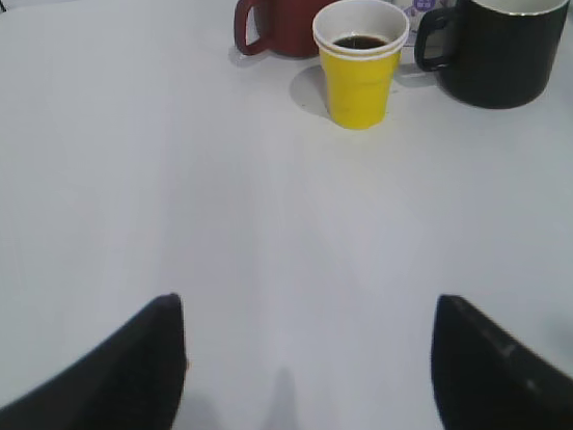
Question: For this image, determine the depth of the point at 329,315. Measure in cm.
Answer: about 31.2 centimeters

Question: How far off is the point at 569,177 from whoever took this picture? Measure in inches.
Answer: about 14.4 inches

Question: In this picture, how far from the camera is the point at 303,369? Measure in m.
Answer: about 0.292 meters

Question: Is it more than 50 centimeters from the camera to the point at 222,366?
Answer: no

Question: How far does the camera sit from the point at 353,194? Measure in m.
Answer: about 0.372 meters

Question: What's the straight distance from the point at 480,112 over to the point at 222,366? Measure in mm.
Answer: about 288 millimeters

